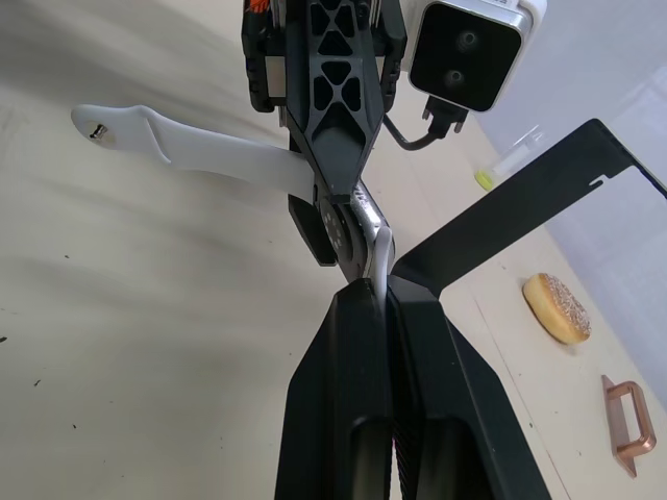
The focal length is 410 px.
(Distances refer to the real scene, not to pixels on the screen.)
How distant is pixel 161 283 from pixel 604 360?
0.58 meters

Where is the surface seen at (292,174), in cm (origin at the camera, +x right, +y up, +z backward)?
(-1.3, 2.3, -12.9)

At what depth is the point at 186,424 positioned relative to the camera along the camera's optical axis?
16.4cm

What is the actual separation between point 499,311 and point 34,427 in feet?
1.28

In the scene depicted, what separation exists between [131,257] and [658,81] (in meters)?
0.96

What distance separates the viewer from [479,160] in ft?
2.33

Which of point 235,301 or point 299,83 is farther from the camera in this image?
point 235,301

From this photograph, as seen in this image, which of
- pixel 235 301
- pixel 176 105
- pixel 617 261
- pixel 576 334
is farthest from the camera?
pixel 617 261

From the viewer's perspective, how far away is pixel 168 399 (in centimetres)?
16.5

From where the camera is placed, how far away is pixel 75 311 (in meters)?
0.16

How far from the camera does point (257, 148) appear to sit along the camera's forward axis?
126 millimetres

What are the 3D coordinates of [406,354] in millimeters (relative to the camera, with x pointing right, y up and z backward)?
(12, -17, -66)

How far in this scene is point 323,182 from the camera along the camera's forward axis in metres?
0.11

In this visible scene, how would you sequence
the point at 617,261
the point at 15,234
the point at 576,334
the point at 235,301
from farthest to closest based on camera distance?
the point at 617,261
the point at 576,334
the point at 235,301
the point at 15,234

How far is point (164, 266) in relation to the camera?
0.20 metres

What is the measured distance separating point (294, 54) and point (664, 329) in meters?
0.87

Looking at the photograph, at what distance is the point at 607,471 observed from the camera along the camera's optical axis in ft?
1.19

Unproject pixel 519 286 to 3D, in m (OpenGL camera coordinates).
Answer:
(0.226, -0.048, -0.494)

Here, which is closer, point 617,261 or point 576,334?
point 576,334

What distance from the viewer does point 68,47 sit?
0.810ft

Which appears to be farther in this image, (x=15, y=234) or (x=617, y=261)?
(x=617, y=261)

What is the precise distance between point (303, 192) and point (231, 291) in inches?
4.12

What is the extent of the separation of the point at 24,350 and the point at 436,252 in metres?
0.24
